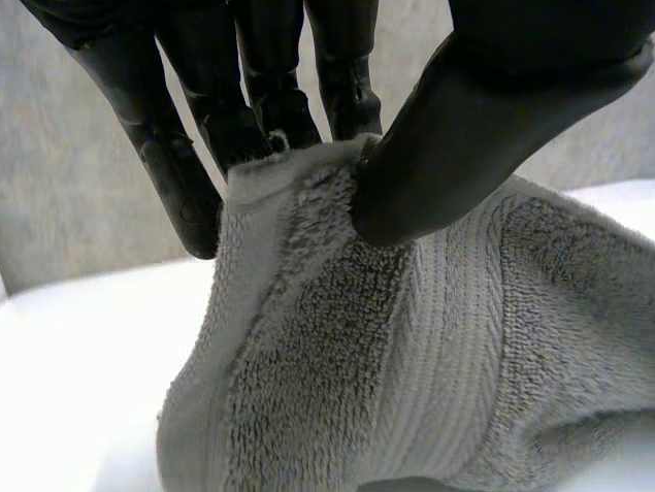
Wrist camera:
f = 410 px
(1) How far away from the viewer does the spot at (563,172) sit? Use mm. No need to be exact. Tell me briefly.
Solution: Around 830 millimeters.
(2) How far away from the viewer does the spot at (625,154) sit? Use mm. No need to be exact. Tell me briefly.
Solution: Around 868 millimeters.
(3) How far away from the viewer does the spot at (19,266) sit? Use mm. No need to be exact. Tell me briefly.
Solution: Around 579 millimeters.
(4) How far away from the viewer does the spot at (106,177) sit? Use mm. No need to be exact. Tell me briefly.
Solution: Around 587 millimeters.
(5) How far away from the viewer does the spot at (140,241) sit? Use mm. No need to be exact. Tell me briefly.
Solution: Around 620 millimeters.
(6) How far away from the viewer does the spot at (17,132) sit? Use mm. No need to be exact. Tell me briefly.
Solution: Around 543 millimeters.
